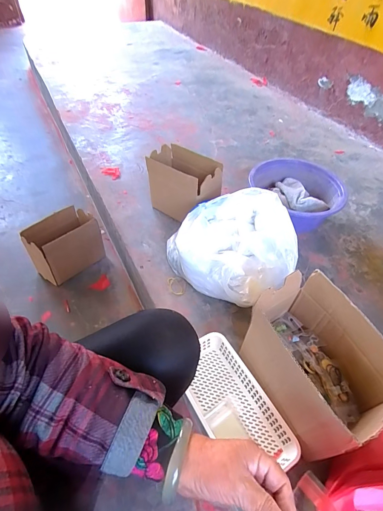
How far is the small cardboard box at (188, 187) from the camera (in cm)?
88.9
